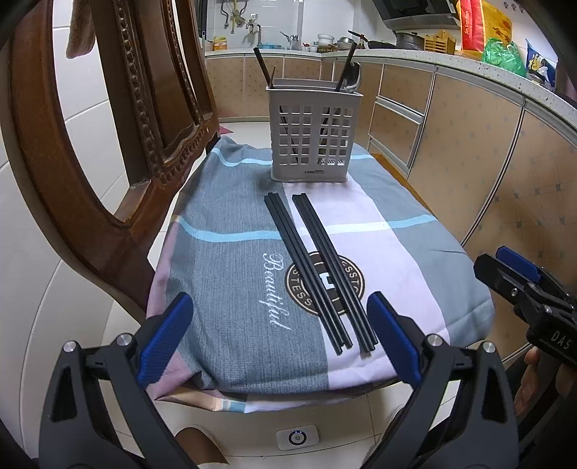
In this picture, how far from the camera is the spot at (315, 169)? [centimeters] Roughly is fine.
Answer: 36
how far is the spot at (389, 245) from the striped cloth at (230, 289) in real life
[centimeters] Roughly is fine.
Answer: 20
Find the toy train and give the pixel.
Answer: not in this picture
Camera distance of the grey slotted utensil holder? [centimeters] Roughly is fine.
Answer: 32
